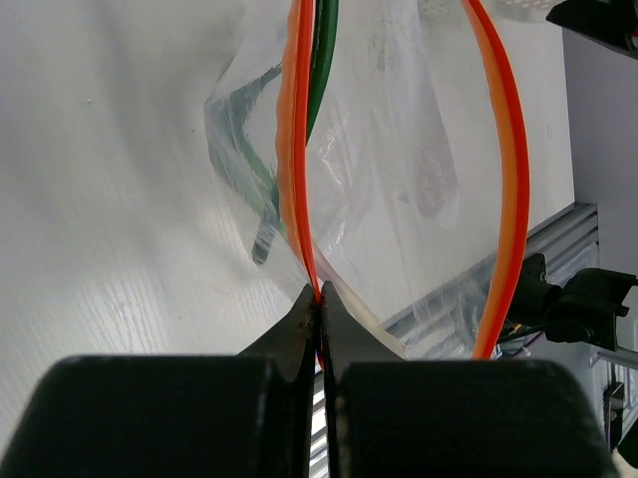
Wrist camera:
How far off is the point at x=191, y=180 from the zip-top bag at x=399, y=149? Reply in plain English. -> I get 219 mm.
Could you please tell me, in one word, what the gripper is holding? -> Bag
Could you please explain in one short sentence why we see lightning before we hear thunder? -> Light travels much faster than sound.
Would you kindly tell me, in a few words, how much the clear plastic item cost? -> Can't tell its price.
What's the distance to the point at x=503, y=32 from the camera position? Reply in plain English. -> About 502 mm.
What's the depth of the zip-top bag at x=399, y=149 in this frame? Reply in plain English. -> Somewhere near 409 mm.
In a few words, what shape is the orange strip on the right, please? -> Long, thin and curved.
